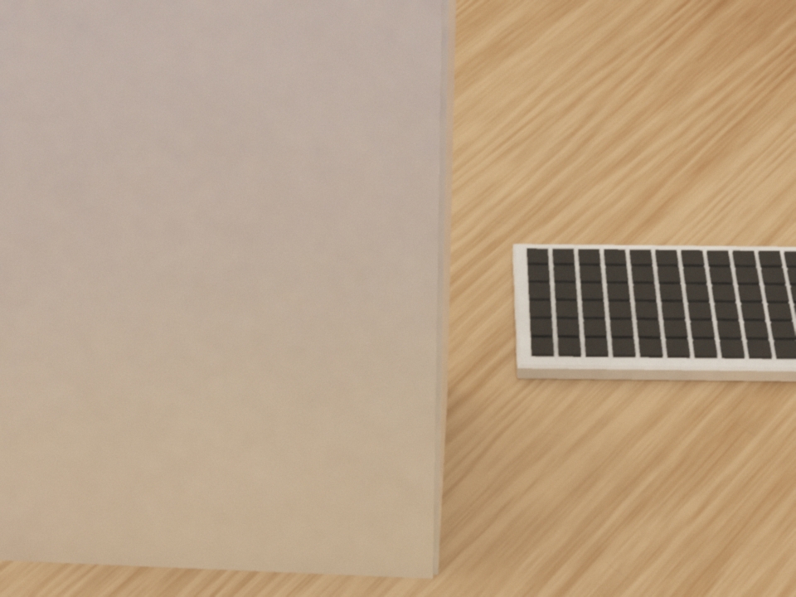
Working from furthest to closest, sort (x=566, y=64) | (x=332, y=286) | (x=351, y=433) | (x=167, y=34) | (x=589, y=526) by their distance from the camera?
(x=566, y=64), (x=589, y=526), (x=351, y=433), (x=332, y=286), (x=167, y=34)

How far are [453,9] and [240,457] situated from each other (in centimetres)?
29.9

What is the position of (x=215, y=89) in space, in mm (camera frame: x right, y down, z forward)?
(-92, -106, 997)

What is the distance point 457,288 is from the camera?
145.2cm

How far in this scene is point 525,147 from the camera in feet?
5.162

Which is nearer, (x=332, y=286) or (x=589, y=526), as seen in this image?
(x=332, y=286)

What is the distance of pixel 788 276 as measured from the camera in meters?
1.436

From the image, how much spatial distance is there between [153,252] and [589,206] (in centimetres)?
52.7

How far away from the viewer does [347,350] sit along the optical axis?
44.06 inches

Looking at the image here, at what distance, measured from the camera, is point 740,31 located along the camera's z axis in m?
1.687

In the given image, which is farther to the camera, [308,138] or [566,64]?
[566,64]

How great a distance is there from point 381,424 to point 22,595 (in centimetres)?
26.8

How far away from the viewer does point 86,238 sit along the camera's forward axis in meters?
1.072

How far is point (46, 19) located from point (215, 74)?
87mm

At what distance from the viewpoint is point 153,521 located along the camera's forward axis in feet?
4.039

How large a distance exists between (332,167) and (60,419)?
10.26 inches

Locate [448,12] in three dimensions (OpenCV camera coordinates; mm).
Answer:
(24, -139, 962)

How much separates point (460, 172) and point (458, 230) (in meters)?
0.069

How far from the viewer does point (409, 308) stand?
1094mm

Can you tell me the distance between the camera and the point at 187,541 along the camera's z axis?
4.077 ft

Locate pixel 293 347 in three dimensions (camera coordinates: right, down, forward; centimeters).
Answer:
(-6.0, 2.8, 112.0)

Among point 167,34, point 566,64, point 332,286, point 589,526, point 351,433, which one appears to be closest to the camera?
point 167,34

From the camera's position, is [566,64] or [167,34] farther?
[566,64]
